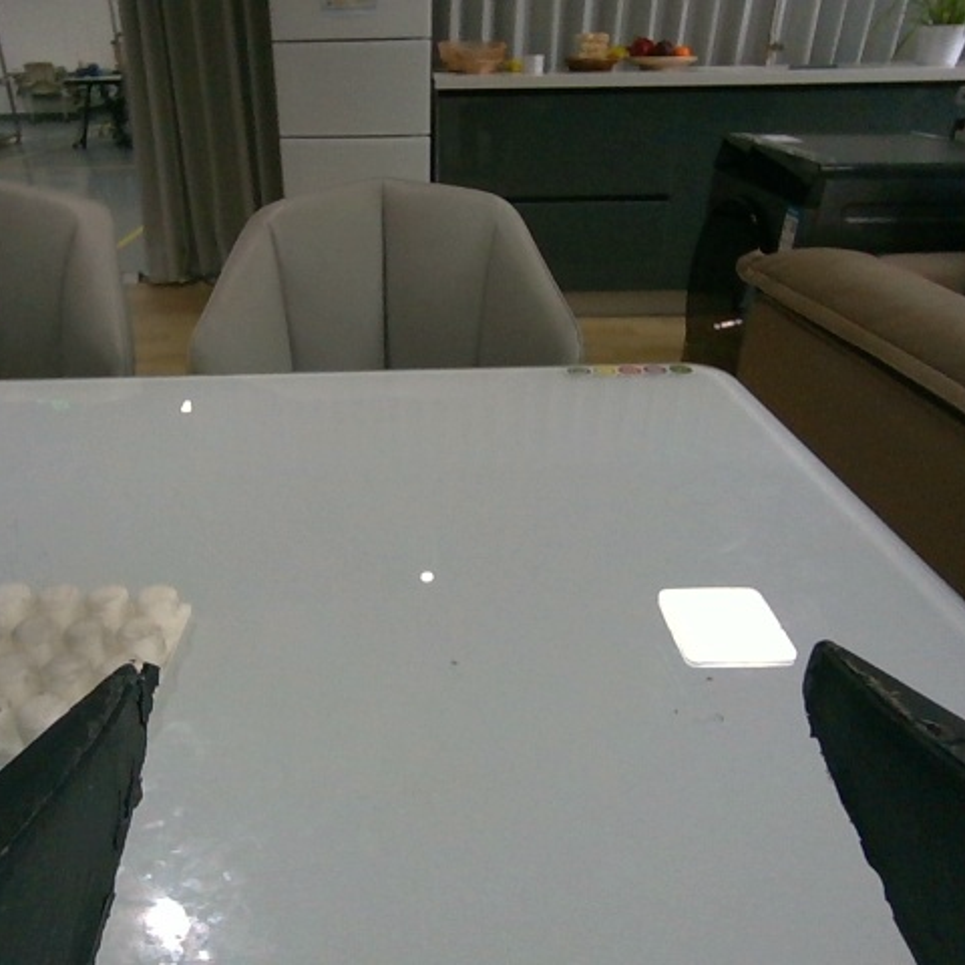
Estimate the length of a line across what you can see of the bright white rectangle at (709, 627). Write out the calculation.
True size ≈ 7.3 cm
Endpoints: (668, 627), (781, 627)
Apparent size = 781 - 668 = 113 px
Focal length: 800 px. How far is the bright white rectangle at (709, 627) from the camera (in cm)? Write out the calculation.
Depth = focal length · true size / apparent size = 800 · 7.3 / 113 = 51.7 cm
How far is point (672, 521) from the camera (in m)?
0.623
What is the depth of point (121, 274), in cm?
96.3
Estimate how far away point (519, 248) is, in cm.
91.9
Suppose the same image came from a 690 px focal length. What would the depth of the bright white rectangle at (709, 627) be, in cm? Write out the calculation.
Depth = focal length · true size / apparent size = 690 · 7.3 / 113 = 44.6 cm
